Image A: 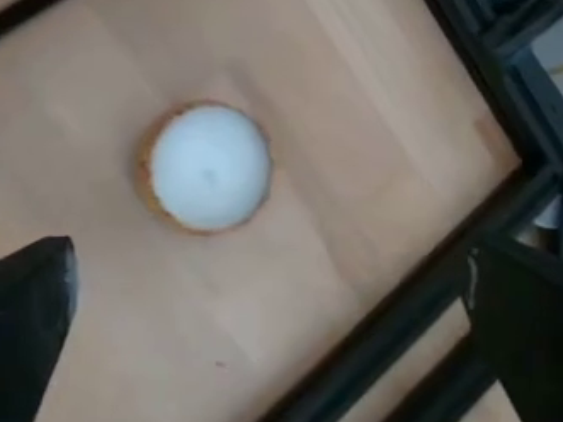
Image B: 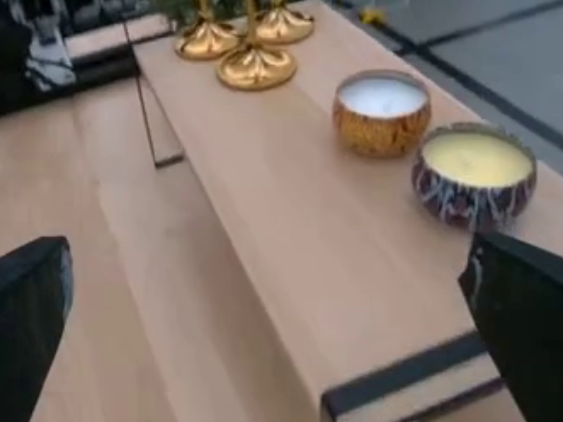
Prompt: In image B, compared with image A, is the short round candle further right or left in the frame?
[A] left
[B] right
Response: [B] right

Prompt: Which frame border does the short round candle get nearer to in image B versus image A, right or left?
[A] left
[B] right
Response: [B] right

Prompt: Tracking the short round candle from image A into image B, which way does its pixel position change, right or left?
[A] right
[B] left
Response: [A] right

